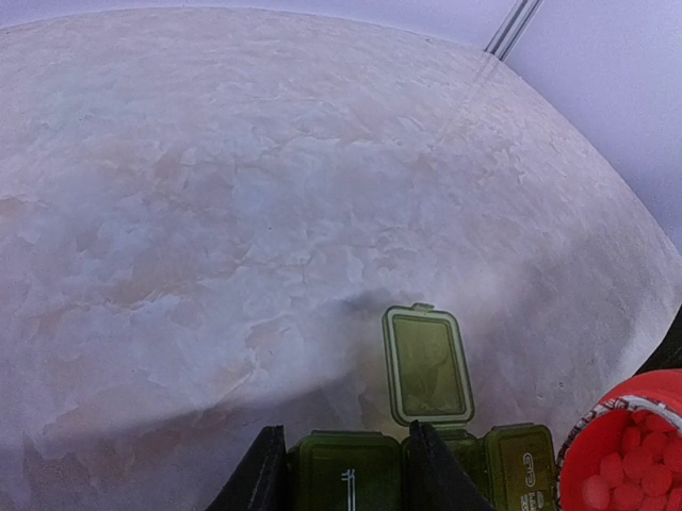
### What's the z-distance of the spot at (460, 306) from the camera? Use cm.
approx. 16.5 cm

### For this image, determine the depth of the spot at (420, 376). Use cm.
approx. 11.1 cm

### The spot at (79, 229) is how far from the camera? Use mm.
approx. 119 mm

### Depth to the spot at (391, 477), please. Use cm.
approx. 6.8 cm

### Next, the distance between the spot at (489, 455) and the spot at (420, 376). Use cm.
approx. 3.3 cm

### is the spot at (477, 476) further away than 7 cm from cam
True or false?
true

